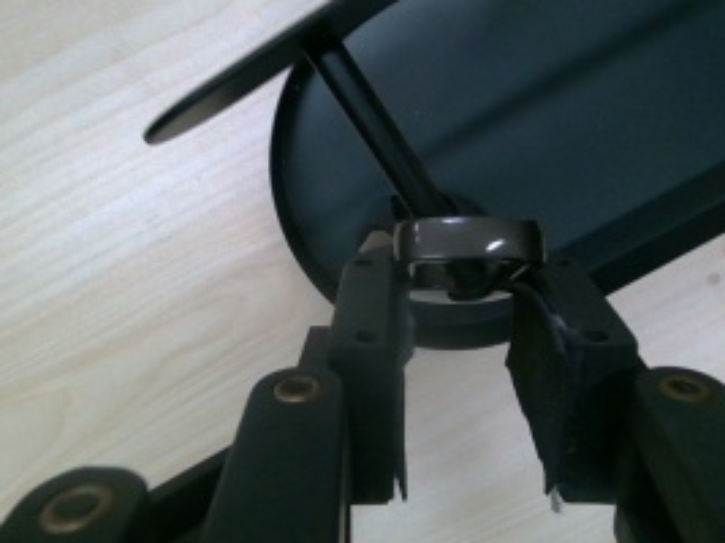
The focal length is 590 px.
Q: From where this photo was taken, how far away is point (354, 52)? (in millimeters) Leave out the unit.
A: 246
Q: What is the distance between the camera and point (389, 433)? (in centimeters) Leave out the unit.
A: 7.9
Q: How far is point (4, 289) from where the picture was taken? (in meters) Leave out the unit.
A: 0.271
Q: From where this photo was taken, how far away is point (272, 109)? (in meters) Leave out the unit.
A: 0.252
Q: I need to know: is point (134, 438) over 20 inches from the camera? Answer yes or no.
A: No
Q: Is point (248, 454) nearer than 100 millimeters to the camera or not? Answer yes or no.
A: Yes
